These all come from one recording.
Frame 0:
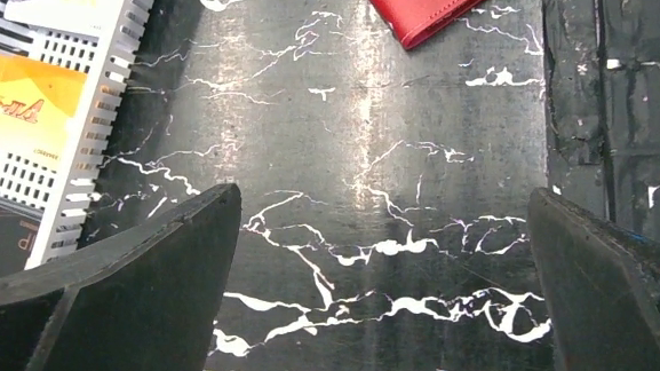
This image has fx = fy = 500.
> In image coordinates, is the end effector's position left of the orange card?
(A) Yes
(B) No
B
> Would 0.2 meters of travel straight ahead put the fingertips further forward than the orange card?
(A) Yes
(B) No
A
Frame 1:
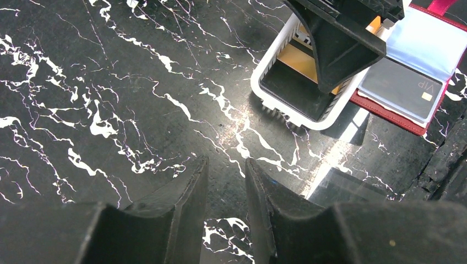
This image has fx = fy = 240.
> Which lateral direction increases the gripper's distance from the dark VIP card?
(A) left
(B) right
A
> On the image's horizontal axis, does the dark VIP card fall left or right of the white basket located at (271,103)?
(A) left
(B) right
B
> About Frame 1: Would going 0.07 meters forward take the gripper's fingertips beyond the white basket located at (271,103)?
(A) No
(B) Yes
A
